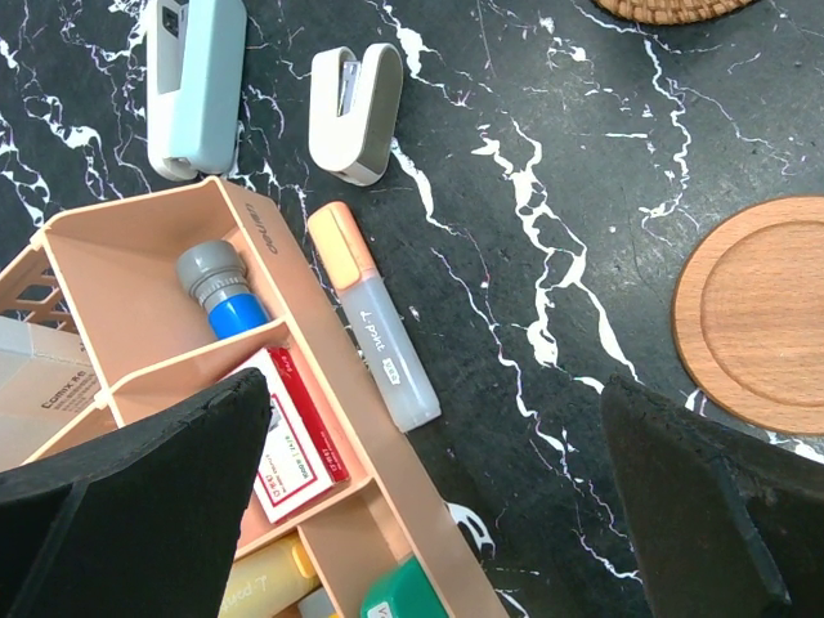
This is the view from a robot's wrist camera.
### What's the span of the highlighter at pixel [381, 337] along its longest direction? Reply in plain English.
It comes to about 4.5 inches.

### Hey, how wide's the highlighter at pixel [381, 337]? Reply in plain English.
Just about 0.9 inches.

